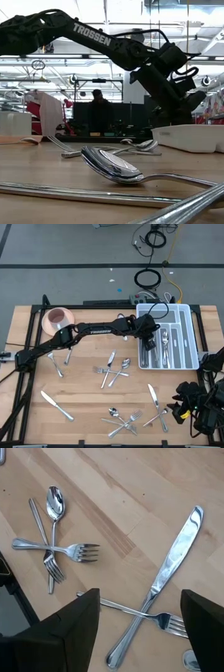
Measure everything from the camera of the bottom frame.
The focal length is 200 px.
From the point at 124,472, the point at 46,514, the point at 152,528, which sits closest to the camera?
the point at 152,528

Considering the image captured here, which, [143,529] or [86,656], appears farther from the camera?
[143,529]

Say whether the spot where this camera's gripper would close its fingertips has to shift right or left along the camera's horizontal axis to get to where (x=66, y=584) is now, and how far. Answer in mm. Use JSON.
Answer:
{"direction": "left", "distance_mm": 83}

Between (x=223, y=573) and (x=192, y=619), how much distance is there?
0.526 feet

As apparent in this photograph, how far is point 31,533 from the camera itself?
355 mm

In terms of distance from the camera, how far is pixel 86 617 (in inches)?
3.03

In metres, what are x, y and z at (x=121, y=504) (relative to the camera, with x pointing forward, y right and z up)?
(0.295, 0.015, 0.080)

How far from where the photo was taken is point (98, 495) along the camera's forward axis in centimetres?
31.5

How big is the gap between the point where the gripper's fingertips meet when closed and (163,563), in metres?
0.15

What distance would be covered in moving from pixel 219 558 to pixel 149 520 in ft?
0.33

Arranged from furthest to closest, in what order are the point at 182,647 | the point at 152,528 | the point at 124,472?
1. the point at 124,472
2. the point at 152,528
3. the point at 182,647

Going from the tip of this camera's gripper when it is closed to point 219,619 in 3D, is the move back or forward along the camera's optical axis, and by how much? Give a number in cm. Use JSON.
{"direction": "back", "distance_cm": 3.8}

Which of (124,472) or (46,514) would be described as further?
(46,514)

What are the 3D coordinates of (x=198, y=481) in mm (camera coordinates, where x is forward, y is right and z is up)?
(256, 112, 102)

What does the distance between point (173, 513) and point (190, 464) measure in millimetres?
71

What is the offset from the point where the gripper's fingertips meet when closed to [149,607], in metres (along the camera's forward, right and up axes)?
(0.139, 0.030, -0.040)

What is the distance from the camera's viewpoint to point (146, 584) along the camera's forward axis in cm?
25.6

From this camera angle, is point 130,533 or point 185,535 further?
point 130,533

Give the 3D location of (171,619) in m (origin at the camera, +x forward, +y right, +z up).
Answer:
(0.233, 0.070, -0.070)

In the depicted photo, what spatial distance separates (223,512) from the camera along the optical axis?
0.24 meters

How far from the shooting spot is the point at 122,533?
11.22 inches

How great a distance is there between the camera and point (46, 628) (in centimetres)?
6.3

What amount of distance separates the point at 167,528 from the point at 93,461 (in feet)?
0.57

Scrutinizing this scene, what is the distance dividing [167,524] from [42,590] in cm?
21.2

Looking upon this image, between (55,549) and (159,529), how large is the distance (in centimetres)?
16.2

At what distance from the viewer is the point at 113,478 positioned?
31.0 cm

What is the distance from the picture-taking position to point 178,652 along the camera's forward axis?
226mm
